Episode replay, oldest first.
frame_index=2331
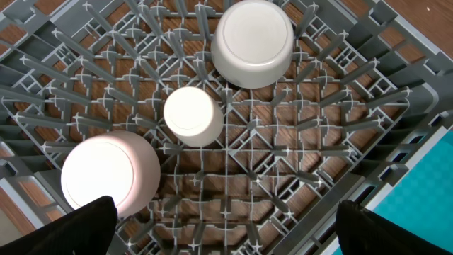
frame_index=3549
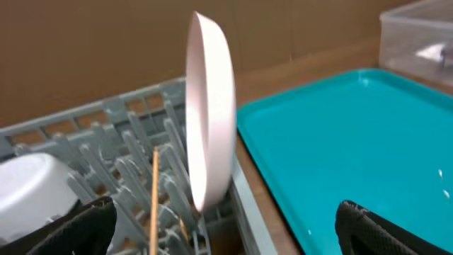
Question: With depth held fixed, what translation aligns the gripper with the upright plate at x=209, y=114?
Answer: 0.4 inches left, 0.6 inches up

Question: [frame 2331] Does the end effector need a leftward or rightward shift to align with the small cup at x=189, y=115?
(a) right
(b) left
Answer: (b) left

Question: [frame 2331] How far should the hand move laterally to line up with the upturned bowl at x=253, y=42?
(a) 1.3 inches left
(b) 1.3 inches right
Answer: (b) 1.3 inches right

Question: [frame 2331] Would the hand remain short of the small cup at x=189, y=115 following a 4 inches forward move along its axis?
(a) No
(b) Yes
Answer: (b) Yes

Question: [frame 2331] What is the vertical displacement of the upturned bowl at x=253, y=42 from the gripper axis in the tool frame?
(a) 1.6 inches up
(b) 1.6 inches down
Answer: (a) 1.6 inches up

